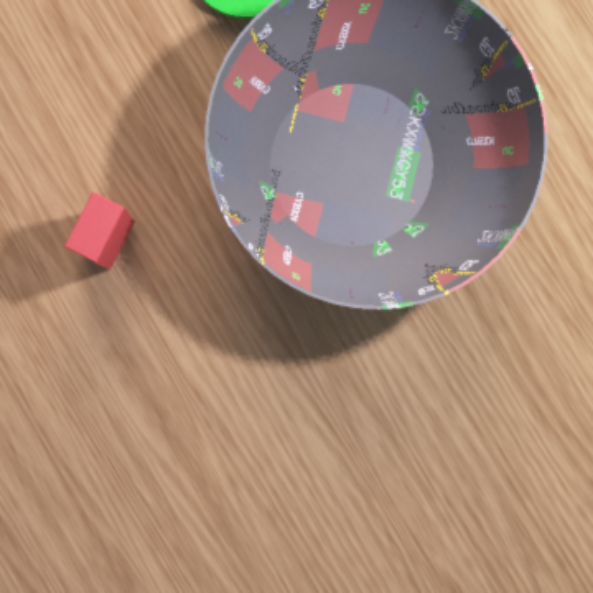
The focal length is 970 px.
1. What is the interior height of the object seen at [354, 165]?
11.7 centimetres
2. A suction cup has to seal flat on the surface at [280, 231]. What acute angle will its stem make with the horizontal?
36 deg
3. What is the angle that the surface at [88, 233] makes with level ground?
0 deg
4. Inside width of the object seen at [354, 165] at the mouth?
23.3 centimetres
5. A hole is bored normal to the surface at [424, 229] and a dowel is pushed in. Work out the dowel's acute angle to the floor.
38 deg
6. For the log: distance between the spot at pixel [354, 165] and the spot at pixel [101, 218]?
22.3 centimetres
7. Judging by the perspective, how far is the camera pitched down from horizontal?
85 deg
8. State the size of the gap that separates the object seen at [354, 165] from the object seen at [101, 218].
6.4 centimetres
